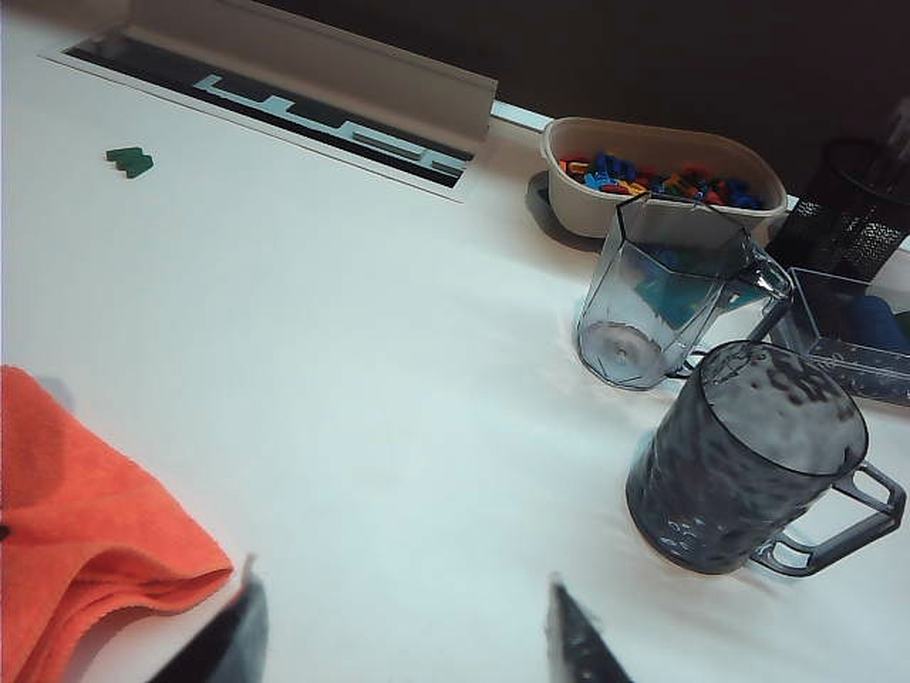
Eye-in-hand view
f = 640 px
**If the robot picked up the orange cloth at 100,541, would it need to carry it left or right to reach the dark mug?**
Right.

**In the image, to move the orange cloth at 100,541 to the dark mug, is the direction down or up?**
Up.

